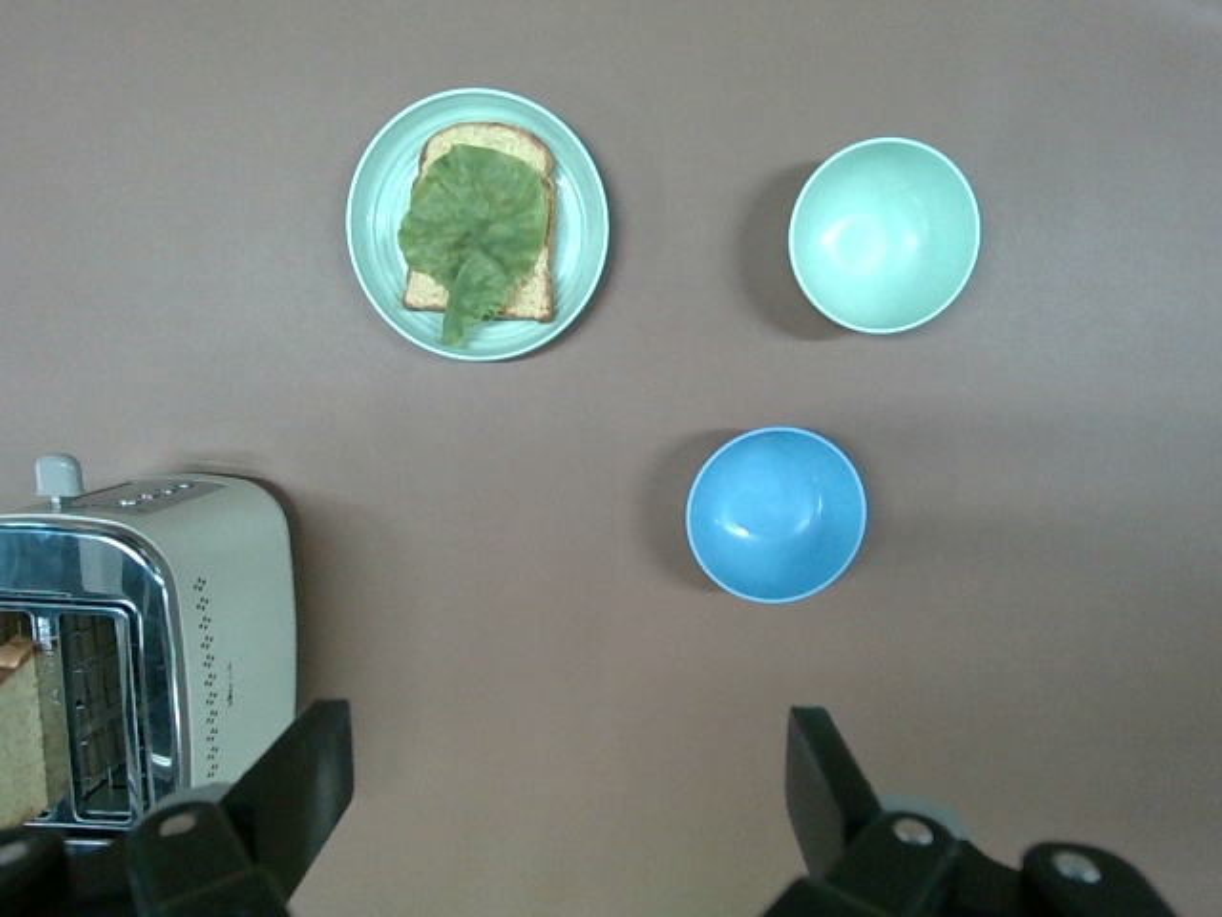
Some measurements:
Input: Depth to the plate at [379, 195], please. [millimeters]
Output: I'd say 569 mm.
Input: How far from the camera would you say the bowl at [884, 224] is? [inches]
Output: About 22.0 in.
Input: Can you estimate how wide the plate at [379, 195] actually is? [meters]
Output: roughly 0.199 m
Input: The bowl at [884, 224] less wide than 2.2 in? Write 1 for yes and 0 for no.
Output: 0
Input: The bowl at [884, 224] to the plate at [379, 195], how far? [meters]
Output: About 0.388 m.
